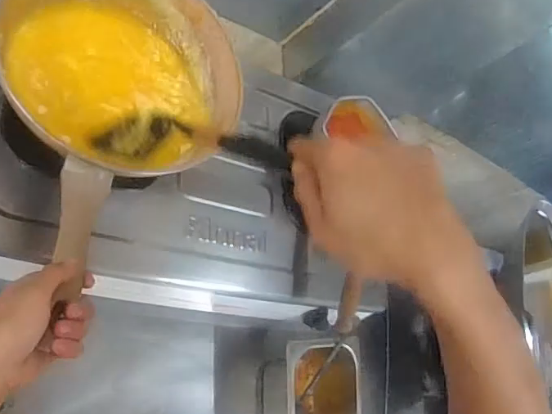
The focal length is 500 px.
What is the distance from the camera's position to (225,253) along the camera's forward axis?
26.75 inches

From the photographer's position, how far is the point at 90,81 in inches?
21.18

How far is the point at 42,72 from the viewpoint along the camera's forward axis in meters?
0.503

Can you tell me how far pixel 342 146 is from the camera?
28.5 centimetres

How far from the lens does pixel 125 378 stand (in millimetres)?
653

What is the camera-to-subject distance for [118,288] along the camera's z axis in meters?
0.627

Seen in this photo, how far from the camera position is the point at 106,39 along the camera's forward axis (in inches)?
22.52

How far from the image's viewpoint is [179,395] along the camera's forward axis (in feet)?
2.334

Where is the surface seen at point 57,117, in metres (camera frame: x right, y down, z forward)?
(-0.230, -0.097, 0.494)

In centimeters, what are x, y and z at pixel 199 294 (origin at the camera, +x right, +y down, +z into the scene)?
(-10.2, 12.0, 67.7)

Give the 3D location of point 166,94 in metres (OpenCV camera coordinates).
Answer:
(-0.131, -0.137, 0.593)

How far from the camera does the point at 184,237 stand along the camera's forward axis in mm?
651
